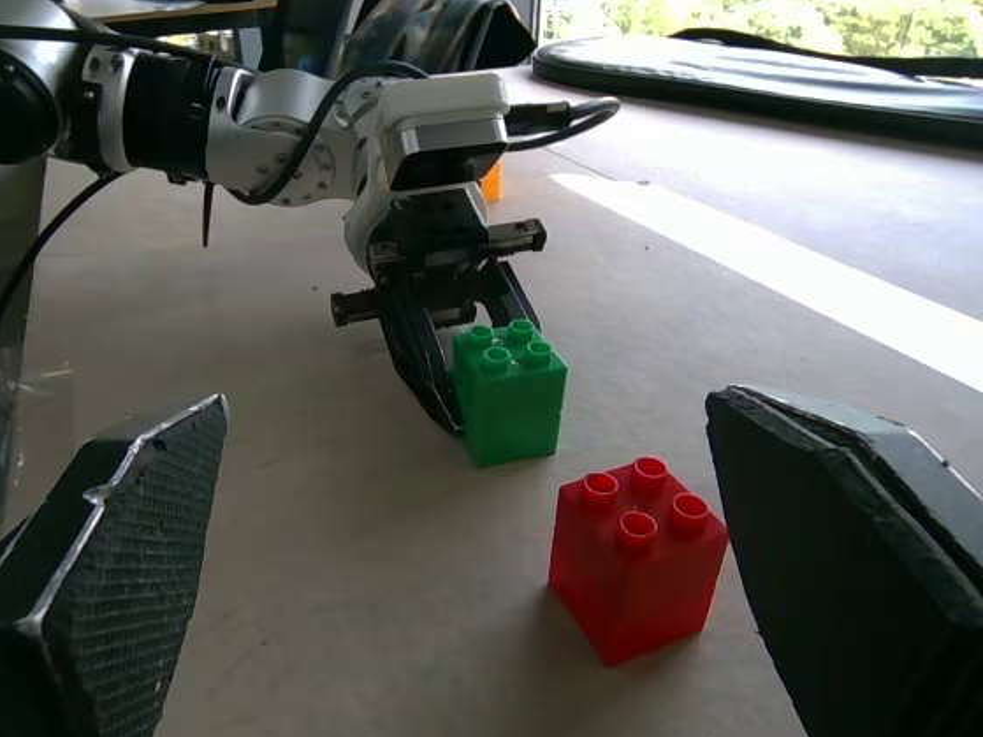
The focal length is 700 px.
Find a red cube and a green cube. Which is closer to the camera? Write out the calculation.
Red cube: pixel (640, 542), depth ≈ 16.2 cm
Green cube: pixel (509, 372), depth ≈ 22.9 cm
Depths: 16.2 < 22.9
Answer: red cube
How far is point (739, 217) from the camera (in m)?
0.435
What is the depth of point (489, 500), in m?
0.231
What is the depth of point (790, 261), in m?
0.380
